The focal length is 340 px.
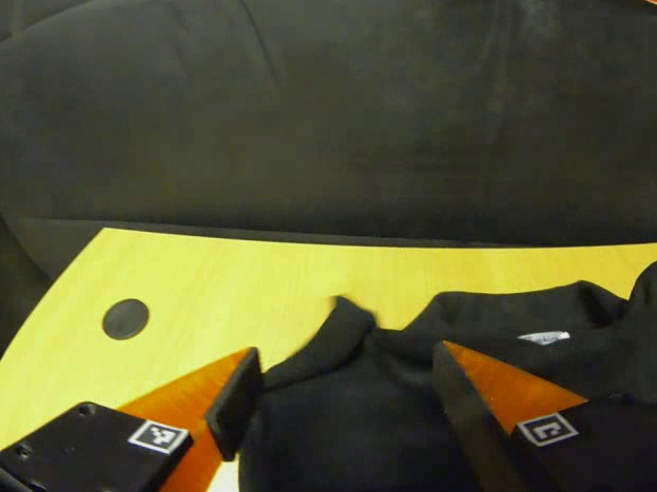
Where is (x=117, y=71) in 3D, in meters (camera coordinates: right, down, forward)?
(-0.234, -0.202, 0.258)

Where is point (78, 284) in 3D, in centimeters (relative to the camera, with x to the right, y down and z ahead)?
(-26.1, 5.6, 27.6)

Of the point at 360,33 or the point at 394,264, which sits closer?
the point at 360,33

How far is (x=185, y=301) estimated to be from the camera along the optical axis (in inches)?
10.74

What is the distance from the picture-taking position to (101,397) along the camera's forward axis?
185 millimetres

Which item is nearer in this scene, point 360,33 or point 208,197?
point 360,33

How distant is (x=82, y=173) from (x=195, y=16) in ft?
0.873

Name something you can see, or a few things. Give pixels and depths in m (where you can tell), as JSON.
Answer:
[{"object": "light wooden tabletop", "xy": [220, 298], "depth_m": 0.280}, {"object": "small white neck label", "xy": [543, 338], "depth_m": 0.215}, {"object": "black garment", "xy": [410, 393]}]

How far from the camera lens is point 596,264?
29.0 centimetres

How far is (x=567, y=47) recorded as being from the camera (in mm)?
199

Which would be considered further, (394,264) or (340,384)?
(394,264)

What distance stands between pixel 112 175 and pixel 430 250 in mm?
383

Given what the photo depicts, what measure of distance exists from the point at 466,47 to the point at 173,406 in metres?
0.339

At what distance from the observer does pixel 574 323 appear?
0.218m

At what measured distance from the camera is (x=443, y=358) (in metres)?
0.133

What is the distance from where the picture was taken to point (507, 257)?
31.6 cm

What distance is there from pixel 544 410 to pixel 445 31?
307 millimetres

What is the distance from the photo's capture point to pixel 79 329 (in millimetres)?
233
